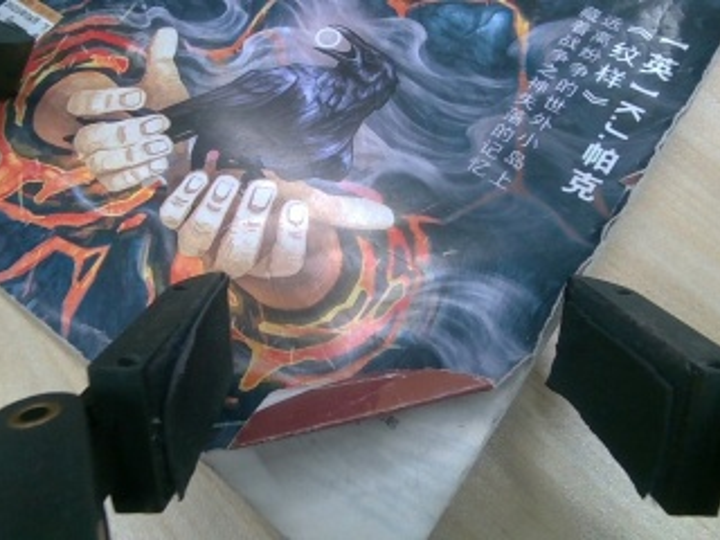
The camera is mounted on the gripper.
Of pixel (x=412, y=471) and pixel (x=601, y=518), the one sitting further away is pixel (x=601, y=518).
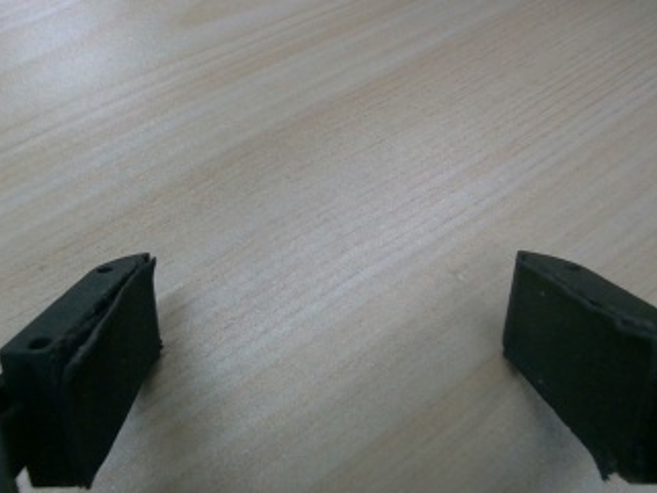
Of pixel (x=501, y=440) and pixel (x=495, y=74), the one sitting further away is pixel (x=495, y=74).
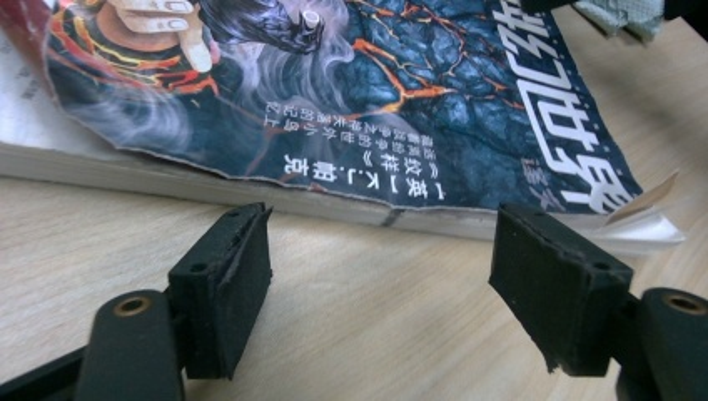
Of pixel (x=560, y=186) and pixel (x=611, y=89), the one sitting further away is pixel (x=611, y=89).
